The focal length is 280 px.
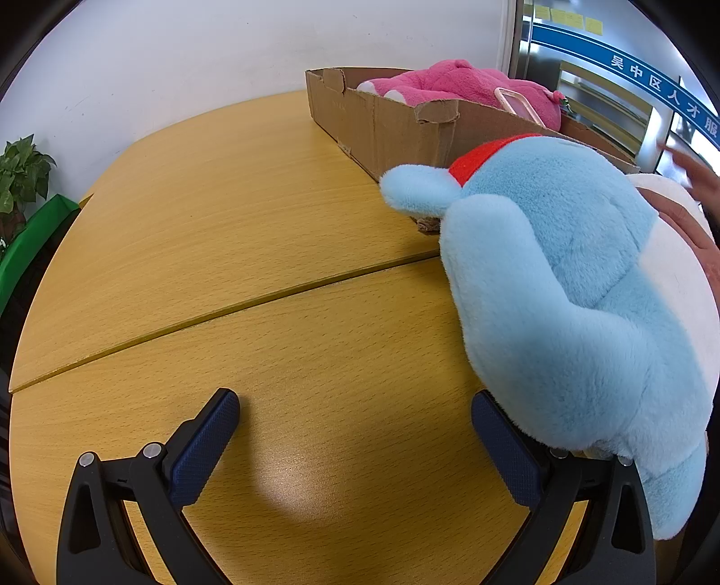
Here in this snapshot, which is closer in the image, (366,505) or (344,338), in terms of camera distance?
(366,505)

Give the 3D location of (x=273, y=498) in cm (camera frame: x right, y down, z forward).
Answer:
(-3.3, 7.5, 8.8)

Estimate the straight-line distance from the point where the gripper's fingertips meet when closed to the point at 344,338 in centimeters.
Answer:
2.2

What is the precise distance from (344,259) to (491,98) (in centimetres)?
32.6

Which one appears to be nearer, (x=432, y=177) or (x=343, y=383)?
(x=432, y=177)

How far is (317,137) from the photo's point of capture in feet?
0.987

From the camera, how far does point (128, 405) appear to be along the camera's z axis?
105mm

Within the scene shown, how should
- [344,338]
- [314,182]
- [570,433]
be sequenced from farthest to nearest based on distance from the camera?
[314,182], [344,338], [570,433]

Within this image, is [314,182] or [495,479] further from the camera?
[314,182]

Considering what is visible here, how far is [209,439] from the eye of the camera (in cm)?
8.0

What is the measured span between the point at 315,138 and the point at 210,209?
0.177 meters

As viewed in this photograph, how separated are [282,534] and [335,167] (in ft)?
0.916

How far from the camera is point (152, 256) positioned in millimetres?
171

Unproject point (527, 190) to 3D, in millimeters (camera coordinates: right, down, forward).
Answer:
(55, -39, 70)

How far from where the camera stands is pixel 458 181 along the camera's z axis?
9.4 centimetres

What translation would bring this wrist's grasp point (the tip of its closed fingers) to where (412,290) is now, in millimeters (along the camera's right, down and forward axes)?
(32, -45, 20)

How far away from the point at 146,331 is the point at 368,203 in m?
0.180

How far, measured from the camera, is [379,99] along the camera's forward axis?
152 mm

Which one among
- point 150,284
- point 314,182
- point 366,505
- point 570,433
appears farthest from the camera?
point 314,182

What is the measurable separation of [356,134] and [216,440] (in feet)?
0.831

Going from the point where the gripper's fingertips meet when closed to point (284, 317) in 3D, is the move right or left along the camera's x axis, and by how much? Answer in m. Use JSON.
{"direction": "left", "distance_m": 0.037}

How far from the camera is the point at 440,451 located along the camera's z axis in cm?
10.1

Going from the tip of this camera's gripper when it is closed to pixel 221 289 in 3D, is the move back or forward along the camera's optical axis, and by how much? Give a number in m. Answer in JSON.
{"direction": "forward", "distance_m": 0.020}

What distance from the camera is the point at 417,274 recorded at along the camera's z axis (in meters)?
0.159

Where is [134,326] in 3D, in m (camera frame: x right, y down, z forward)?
(-0.140, 0.010, 0.134)

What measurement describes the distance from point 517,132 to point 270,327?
7.29 inches

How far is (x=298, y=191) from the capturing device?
21.3cm
